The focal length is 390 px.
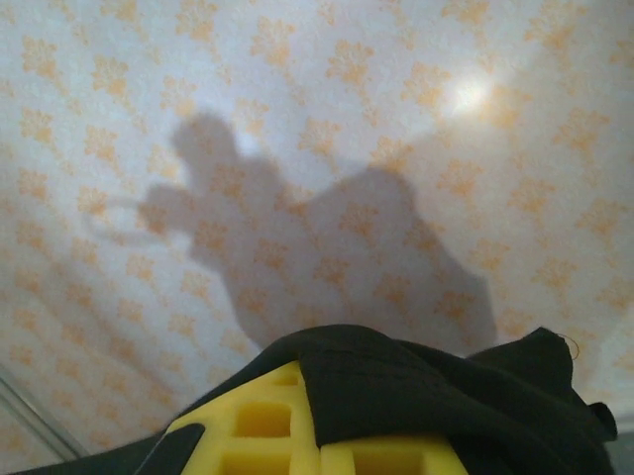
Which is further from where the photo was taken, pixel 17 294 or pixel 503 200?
pixel 17 294

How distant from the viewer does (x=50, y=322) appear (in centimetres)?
70.0

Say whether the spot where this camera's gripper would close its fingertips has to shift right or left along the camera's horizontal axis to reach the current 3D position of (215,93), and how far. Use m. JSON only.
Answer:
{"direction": "left", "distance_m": 0.135}

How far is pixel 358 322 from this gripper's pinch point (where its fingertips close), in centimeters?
52.8

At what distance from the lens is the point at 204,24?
18.07 inches

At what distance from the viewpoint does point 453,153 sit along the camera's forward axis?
48.4cm

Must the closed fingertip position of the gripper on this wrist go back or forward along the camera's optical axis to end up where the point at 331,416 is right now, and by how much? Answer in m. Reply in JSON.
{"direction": "back", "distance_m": 0.028}

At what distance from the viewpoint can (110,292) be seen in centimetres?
65.2

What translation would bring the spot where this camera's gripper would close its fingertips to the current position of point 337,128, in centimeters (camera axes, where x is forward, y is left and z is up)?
(39.7, -2.0, 17.0)

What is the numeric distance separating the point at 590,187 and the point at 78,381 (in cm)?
93.0

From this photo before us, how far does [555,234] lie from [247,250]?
0.43 m

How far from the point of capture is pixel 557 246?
1.686 ft

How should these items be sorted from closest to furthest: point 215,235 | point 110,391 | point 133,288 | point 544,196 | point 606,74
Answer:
point 606,74, point 544,196, point 215,235, point 133,288, point 110,391

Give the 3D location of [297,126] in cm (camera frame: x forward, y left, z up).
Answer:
(49.6, 3.0, 13.9)

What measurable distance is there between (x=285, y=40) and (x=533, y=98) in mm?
297

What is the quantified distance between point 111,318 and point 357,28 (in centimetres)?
61.0

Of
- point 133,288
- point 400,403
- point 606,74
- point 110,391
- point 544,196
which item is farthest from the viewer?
point 110,391

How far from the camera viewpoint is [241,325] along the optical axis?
0.64m

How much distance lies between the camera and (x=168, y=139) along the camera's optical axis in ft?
1.72

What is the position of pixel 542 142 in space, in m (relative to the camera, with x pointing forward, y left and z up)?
(0.464, -0.267, 0.112)

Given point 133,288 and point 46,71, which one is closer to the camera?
point 46,71

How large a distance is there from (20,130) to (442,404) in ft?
2.23

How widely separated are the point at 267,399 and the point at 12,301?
0.83m

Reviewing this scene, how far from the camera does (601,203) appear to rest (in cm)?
48.2

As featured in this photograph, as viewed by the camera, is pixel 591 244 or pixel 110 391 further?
pixel 110 391

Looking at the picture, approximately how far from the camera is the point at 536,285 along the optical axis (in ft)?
1.77

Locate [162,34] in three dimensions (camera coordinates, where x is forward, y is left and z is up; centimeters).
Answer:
(47.0, 19.4, 24.5)
